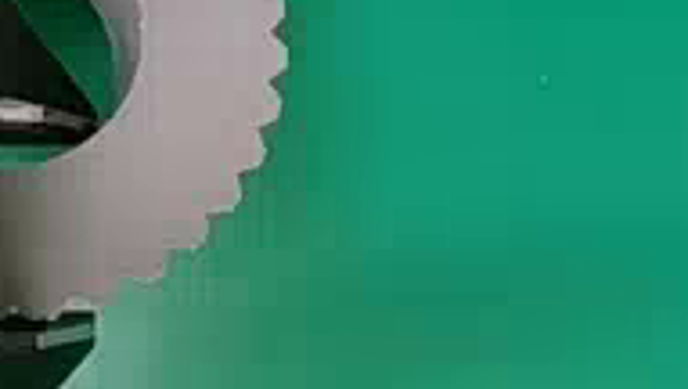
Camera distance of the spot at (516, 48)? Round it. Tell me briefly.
The distance from the camera to the spot at (516, 48) is 25 centimetres.

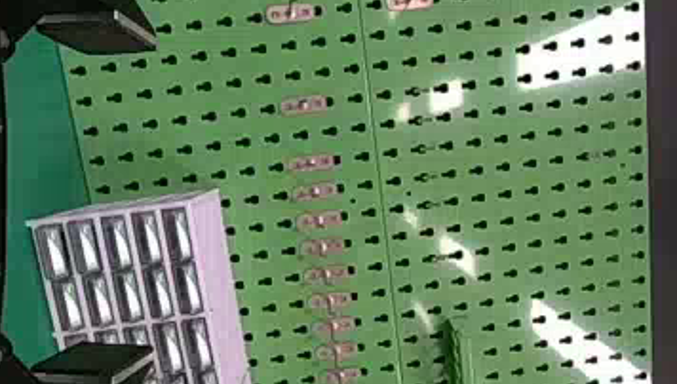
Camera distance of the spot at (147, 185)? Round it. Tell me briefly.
The distance from the camera to the spot at (147, 185) is 71 centimetres.

